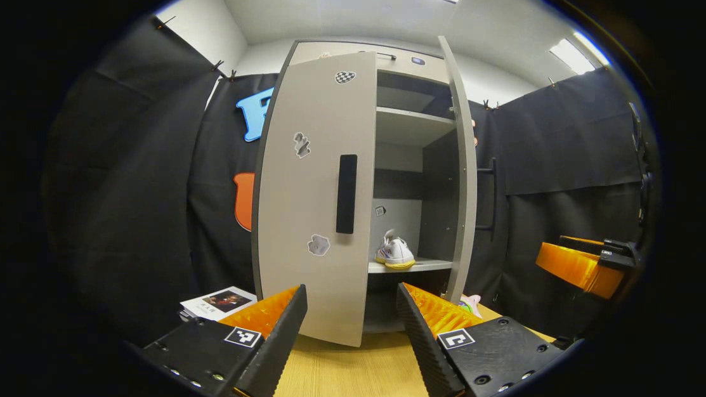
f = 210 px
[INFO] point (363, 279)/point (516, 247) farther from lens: Point (516, 247).
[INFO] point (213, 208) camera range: 82 centimetres.
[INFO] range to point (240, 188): 89 centimetres.
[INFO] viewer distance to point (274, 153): 41 centimetres.
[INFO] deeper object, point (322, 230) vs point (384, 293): Point (384, 293).
